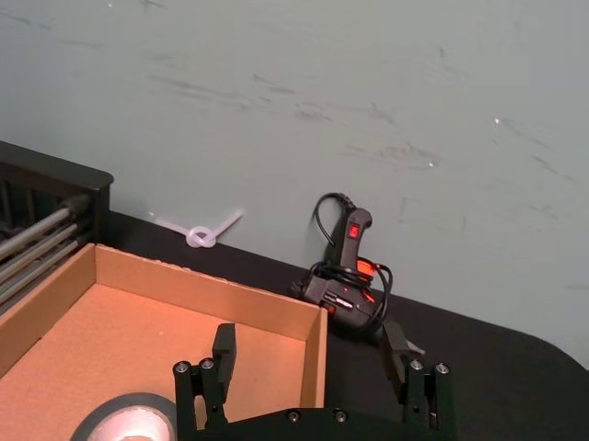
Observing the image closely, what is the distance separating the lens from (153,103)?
1.135 feet

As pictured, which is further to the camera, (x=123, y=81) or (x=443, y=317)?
(x=443, y=317)

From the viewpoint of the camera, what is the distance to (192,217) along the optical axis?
39.7cm

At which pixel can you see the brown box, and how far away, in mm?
(213,298), 300 mm

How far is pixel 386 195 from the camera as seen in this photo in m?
0.35

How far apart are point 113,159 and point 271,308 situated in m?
0.24

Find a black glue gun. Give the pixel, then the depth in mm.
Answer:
[345,277], 319 mm

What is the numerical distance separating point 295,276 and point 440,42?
0.25 meters

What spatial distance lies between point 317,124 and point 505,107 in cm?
15.5

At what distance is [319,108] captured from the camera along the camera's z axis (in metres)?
0.32

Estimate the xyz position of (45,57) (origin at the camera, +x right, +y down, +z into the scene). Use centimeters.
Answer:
(-24.2, -16.3, 34.6)

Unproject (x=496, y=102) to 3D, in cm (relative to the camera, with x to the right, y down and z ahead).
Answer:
(16.3, -10.1, 29.3)

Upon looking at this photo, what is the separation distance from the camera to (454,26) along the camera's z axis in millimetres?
273

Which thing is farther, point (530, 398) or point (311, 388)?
point (530, 398)

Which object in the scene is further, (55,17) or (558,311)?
(558,311)

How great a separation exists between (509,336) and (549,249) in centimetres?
10.6

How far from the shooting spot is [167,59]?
0.33 meters

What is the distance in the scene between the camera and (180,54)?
320mm

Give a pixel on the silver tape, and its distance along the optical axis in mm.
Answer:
(124, 418), 205 mm

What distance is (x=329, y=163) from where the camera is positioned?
13.42 inches
